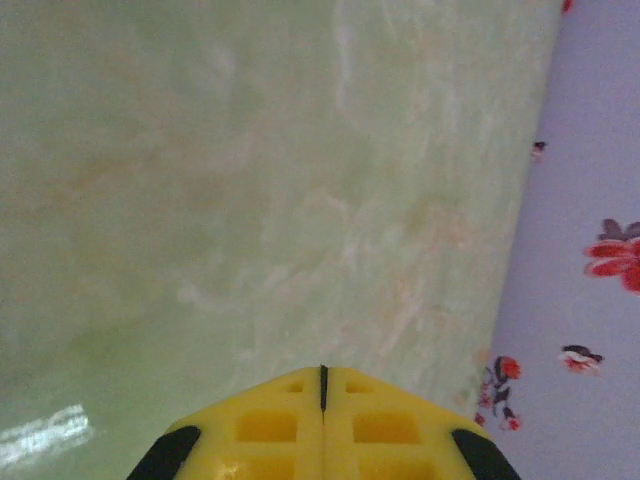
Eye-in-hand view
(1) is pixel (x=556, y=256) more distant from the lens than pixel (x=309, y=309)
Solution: Yes
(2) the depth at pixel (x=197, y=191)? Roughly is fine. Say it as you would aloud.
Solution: Four inches
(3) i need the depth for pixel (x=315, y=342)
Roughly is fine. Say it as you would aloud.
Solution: Seven inches
